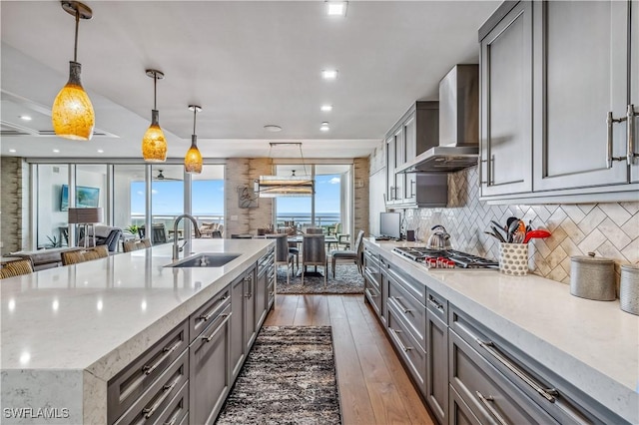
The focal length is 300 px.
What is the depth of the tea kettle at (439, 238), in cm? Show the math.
Opposite edges: (439, 224), (439, 249)
Actual size ≈ 24.6 cm
Apparent size = 249 - 224 = 25 px
Depth = focal length * actual size / apparent size = 300 * 24.6 / 25 = 295.2 cm
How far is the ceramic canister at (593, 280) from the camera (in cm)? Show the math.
Opposite edges: (593, 253), (594, 300)
Actual size ≈ 20.0 cm
Apparent size = sqrt((594 - 593)^2 + (300 - 253)^2) = 47 px
Depth = focal length * actual size / apparent size = 300 * 20.0 / 47 = 127.7 cm
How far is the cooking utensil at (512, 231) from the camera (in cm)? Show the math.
Opposite edges: (513, 216), (510, 243)
Actual size ≈ 16.1 cm
Apparent size = sqrt((513 - 510)^2 + (243 - 216)^2) = 27 px
Depth = focal length * actual size / apparent size = 300 * 16.1 / 27 = 178.9 cm
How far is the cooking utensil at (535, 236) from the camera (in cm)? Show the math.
Opposite edges: (523, 241), (551, 234)
Actual size ≈ 15.8 cm
Apparent size = sqrt((551 - 523)^2 + (241 - 234)^2) = 29 px
Depth = focal length * actual size / apparent size = 300 * 15.8 / 29 = 163.4 cm
